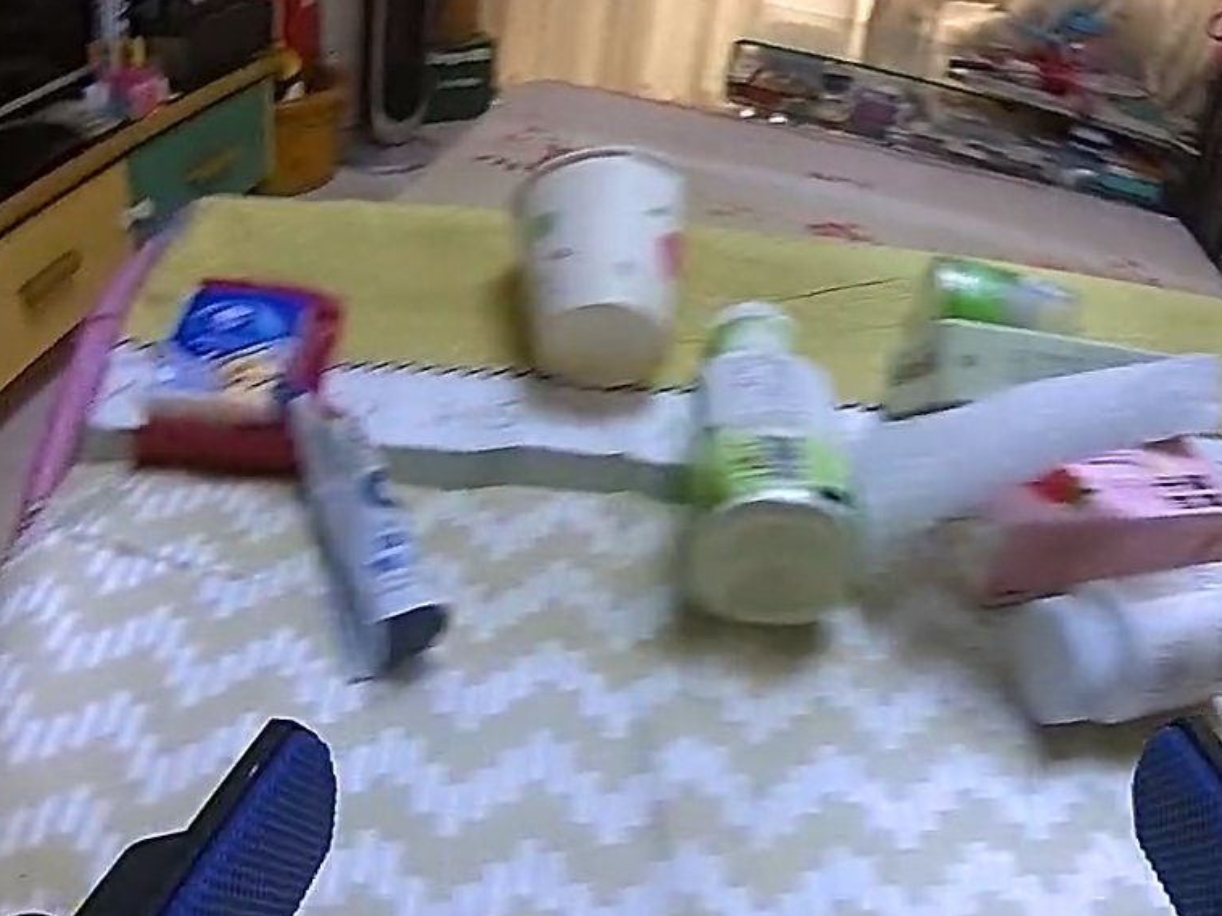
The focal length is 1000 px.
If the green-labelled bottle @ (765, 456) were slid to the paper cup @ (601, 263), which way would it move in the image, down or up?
up
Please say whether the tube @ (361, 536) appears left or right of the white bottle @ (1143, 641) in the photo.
left
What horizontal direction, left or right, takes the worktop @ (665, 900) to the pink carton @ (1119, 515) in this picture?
right
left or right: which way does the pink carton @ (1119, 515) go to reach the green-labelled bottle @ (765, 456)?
left
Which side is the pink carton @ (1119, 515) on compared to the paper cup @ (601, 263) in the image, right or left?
right
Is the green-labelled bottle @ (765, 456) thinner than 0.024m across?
no
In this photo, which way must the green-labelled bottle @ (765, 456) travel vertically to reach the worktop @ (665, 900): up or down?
down
